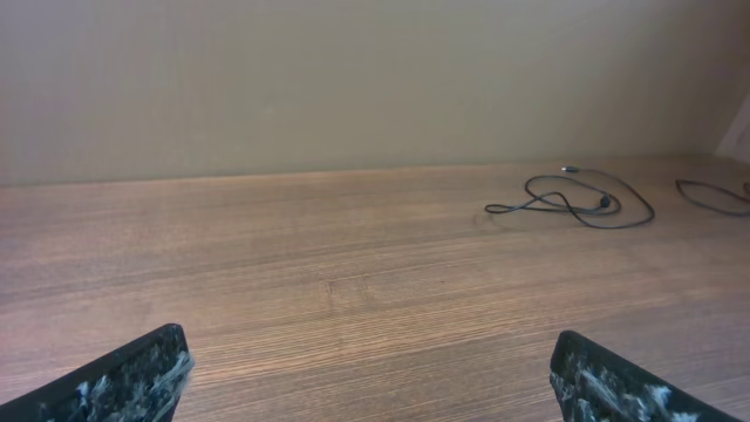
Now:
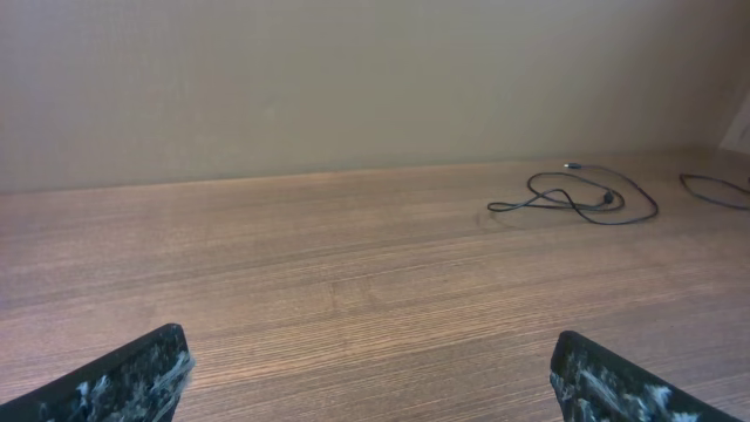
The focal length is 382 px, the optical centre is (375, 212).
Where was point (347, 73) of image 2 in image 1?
[347, 72]
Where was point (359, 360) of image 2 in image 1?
[355, 360]
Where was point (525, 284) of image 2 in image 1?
[522, 286]
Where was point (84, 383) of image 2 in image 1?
on the gripper
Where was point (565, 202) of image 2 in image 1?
[562, 205]
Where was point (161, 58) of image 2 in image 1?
[160, 53]
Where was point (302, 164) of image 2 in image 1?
[301, 163]
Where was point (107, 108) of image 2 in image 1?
[105, 103]
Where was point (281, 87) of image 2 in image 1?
[281, 85]
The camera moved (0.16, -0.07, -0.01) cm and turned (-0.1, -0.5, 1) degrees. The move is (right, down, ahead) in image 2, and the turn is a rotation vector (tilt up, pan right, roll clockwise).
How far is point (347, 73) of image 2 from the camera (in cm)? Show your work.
In image 1: (347, 72)
Lens distortion: small
With the camera's turn undone = (347, 72) rotated by (0.1, 0.5, -1) degrees = (348, 72)
Disparity in x = 348 - 347 = 1 px, too small to triangulate
Depth ~ 57.6 cm
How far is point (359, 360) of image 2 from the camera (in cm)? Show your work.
In image 1: (355, 360)
Lens distortion: small
With the camera's turn undone = (355, 360) rotated by (0.1, 0.5, -1) degrees = (361, 359)
Disparity in x = 361 - 359 = 2 px, too small to triangulate
Depth ~ 30.6 cm
